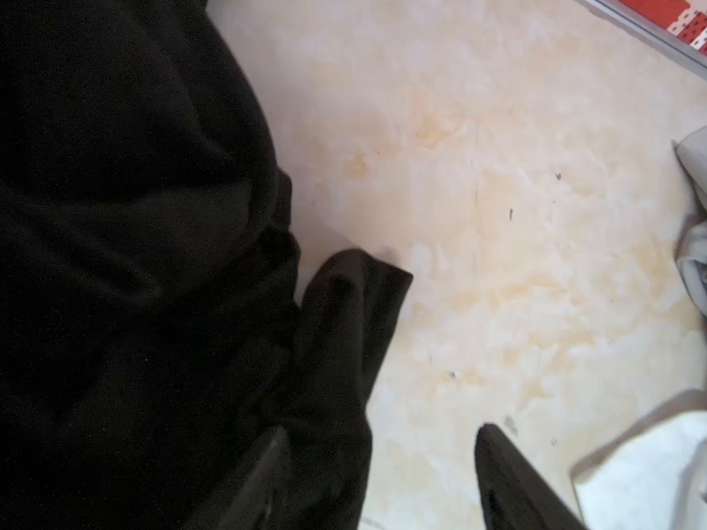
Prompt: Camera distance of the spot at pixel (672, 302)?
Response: Close to 8.4 in.

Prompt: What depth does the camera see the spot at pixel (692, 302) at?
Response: Depth: 8.6 in.

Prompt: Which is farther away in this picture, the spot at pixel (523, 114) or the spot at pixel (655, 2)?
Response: The spot at pixel (655, 2) is the more distant one.

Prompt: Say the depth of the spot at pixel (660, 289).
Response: 8.3 in, roughly.

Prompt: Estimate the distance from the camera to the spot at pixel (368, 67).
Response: I'd estimate 6.7 in.

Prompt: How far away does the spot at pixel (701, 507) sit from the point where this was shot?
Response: Around 7.3 in.

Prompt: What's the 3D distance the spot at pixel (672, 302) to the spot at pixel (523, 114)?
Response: Estimated: 6.7 in.

